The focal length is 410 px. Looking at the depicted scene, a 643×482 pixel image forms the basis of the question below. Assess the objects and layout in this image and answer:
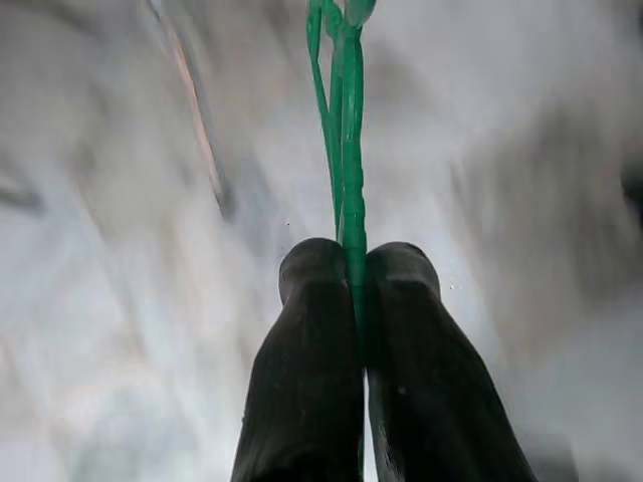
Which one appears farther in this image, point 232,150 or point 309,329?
point 232,150

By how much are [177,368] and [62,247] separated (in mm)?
345

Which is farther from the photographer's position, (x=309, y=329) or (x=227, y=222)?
(x=227, y=222)

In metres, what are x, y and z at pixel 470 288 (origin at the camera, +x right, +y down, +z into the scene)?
(0.226, 0.078, 0.645)

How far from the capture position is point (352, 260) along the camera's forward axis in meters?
0.091

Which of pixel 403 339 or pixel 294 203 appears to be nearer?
pixel 403 339

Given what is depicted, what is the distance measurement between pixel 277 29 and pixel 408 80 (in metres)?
0.280

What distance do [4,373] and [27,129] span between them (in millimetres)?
498

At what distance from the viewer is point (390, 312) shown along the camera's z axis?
71mm

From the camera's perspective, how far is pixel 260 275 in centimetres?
70.7

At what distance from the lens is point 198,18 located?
834 millimetres

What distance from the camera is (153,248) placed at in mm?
767

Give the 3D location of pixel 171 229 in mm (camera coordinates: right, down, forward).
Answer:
(-289, -18, 766)

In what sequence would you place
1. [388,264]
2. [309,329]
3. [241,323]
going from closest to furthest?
[309,329]
[388,264]
[241,323]

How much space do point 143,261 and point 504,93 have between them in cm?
73.8

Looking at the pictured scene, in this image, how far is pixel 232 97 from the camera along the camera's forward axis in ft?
2.601

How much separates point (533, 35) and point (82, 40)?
0.922 meters

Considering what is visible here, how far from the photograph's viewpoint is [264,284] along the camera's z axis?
2.305 ft

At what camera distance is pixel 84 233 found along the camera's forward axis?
2.628 ft

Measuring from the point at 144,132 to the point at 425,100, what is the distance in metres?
0.544

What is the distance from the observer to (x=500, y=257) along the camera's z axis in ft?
2.129

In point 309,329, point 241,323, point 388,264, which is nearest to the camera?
point 309,329

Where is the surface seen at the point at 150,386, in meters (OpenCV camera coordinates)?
(-0.312, 0.261, 0.724)
